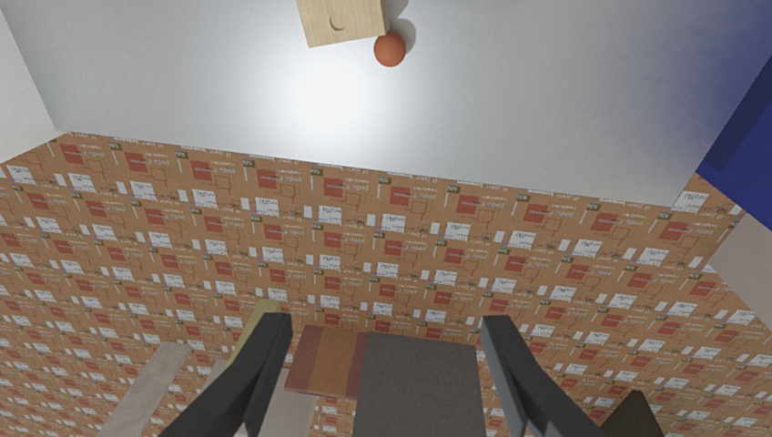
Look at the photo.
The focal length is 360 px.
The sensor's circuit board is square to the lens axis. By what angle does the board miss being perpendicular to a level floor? ~55 deg
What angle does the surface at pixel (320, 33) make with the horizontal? ~0 deg
